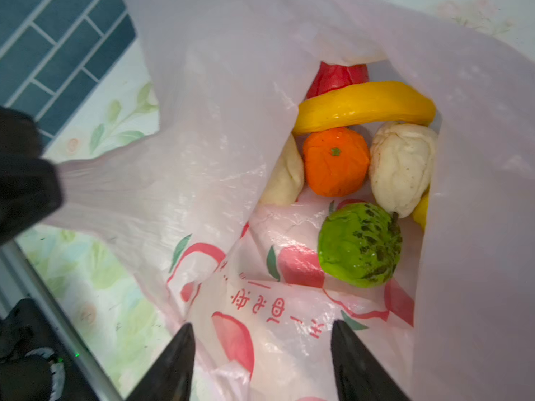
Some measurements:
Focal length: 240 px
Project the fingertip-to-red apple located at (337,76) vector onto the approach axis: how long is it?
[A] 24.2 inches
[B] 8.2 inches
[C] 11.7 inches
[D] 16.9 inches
[B]
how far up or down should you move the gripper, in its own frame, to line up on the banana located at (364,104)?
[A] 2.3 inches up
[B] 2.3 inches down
[A]
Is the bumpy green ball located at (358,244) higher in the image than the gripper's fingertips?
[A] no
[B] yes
[B]
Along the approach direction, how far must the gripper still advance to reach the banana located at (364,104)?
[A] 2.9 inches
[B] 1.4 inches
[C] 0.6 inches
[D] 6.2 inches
[D]
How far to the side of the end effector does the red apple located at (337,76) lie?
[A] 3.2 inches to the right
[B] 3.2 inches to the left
[A]
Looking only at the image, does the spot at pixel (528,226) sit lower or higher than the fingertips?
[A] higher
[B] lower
[A]
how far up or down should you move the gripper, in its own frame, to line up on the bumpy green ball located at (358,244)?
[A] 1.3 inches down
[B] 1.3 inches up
[A]
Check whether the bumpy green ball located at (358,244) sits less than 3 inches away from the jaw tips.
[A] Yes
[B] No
[B]
